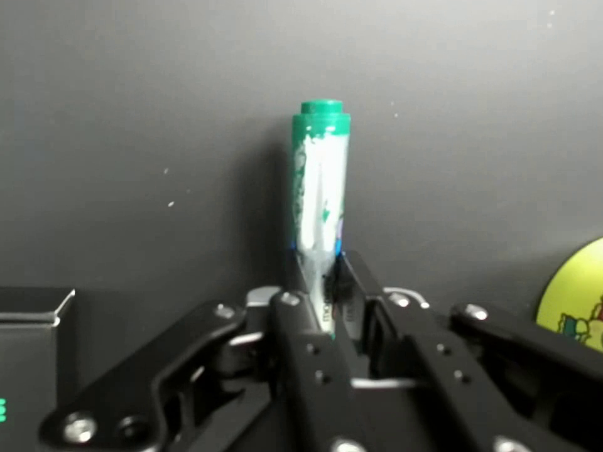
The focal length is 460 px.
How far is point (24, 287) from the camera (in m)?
0.180
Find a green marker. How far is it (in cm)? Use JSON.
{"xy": [320, 182], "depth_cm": 15.4}
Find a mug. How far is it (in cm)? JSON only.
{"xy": [597, 299], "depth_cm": 19.1}
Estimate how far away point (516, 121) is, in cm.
19.8
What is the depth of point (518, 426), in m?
0.074
